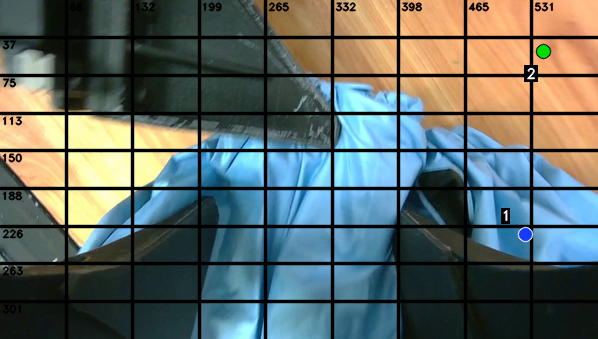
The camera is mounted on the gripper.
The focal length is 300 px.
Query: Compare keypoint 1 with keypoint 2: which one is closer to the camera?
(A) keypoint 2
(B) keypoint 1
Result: B
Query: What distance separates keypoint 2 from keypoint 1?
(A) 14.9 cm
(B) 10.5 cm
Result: B
